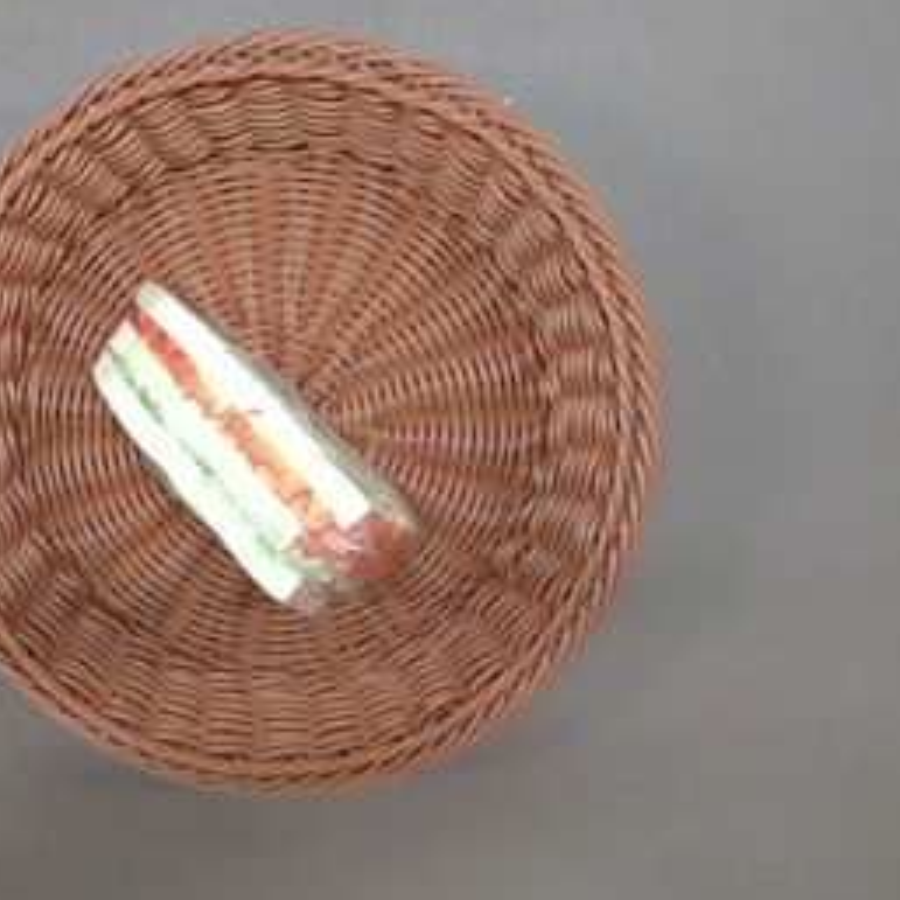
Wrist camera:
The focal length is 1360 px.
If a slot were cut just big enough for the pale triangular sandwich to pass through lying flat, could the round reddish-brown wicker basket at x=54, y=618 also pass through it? no
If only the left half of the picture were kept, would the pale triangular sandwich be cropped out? no
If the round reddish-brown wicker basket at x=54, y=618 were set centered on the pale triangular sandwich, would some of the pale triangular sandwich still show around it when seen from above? no
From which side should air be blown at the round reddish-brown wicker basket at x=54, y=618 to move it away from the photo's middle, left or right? right
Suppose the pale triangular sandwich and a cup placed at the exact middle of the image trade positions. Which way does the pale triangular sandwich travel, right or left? right
